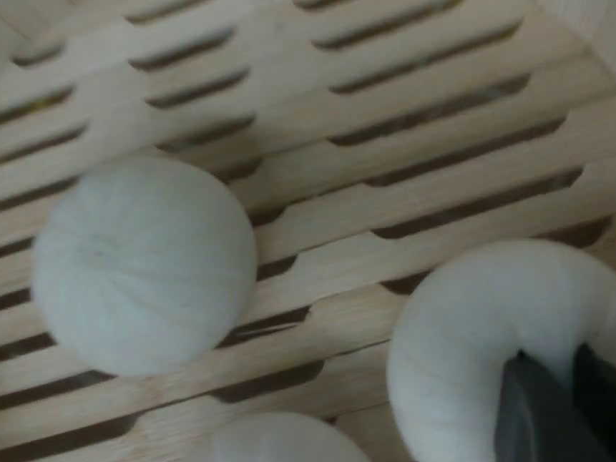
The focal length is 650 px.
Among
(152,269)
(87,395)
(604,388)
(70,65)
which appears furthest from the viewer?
(70,65)

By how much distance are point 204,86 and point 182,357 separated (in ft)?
0.257

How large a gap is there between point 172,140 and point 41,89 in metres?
0.047

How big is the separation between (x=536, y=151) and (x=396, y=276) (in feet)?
0.147

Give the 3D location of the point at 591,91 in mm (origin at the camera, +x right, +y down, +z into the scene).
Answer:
(68, -33, 158)

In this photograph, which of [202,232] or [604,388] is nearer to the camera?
[604,388]

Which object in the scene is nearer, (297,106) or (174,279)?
(174,279)

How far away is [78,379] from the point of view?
17.1 cm

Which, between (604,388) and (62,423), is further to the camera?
(62,423)

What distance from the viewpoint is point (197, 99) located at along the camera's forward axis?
18.2 centimetres

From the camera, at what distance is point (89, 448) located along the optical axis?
0.163 meters

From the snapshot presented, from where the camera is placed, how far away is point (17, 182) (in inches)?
7.38

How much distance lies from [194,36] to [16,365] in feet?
0.340

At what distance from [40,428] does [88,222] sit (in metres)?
0.061

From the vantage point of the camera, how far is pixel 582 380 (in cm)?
10.3

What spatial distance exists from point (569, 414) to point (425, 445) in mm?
37

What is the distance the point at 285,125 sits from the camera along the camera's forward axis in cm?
17.4

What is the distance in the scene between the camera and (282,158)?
17.1 cm

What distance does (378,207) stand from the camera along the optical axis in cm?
16.2

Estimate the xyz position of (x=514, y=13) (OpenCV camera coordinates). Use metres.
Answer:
(0.052, -0.055, 0.168)

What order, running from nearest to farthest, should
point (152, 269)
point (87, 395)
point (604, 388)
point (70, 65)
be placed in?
point (604, 388) → point (152, 269) → point (87, 395) → point (70, 65)

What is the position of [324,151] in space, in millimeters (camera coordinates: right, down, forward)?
(4, -21, 170)

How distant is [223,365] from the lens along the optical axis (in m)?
0.160
